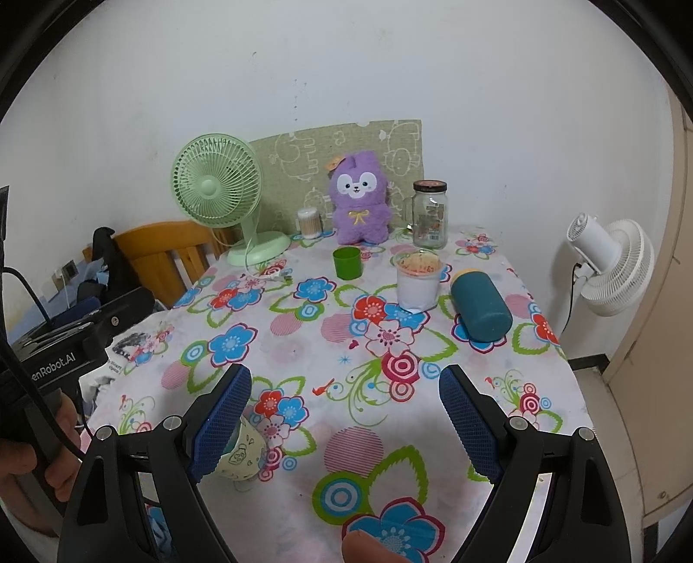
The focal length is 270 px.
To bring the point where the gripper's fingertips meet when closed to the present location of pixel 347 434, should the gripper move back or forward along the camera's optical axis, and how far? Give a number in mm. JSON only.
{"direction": "forward", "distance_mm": 120}

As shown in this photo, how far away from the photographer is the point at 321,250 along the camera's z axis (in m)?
0.617

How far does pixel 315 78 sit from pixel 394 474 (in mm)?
757

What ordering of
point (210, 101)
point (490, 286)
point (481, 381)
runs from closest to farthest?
point (481, 381) → point (490, 286) → point (210, 101)

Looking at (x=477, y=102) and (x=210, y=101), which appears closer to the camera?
(x=477, y=102)

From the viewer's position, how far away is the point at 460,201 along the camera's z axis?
62.2 centimetres

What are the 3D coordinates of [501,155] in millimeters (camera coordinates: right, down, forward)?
(402, -360, 526)

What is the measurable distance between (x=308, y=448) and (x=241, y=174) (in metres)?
0.488

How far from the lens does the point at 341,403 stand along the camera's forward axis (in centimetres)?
28.2

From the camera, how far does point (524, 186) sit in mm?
556

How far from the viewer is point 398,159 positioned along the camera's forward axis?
58.9 centimetres

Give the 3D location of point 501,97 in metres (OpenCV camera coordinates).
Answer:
(0.388, -0.489, 0.433)

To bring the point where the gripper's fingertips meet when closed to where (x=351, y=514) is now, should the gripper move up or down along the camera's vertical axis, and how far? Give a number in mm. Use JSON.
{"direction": "down", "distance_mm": 156}

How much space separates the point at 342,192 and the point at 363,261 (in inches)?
6.84

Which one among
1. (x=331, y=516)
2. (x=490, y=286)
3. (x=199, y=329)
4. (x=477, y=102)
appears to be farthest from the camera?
(x=477, y=102)

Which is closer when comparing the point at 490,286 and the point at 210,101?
the point at 490,286

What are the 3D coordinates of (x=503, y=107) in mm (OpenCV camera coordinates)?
(393, -467, 449)

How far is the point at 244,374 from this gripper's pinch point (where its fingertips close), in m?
0.050

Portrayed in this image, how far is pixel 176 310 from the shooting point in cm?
49.0

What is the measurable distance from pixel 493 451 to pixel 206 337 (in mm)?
446

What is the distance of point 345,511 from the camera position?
179mm

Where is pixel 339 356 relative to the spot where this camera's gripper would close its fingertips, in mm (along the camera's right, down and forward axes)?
(-8, 43, 213)

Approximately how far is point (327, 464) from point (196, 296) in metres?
0.460

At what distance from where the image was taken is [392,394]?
282 mm

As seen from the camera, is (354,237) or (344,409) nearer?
(344,409)

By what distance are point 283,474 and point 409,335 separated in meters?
0.237

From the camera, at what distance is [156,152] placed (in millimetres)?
608
